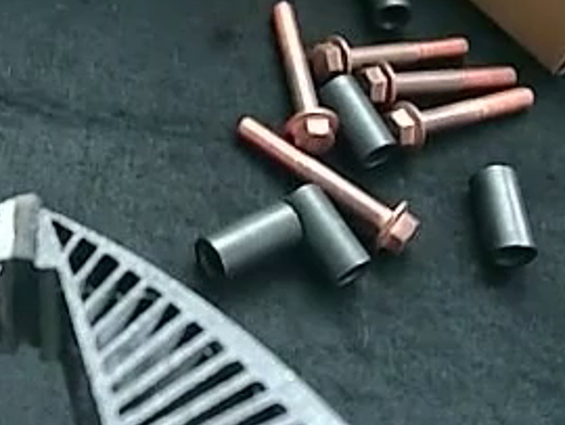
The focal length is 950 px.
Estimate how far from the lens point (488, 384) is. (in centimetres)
36.5 cm
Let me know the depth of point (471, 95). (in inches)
17.5 in
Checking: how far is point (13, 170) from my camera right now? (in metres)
0.340 m
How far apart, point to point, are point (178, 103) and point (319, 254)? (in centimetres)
8.4 cm
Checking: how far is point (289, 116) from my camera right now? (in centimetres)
39.7 cm
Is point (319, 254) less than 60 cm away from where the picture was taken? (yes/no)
yes
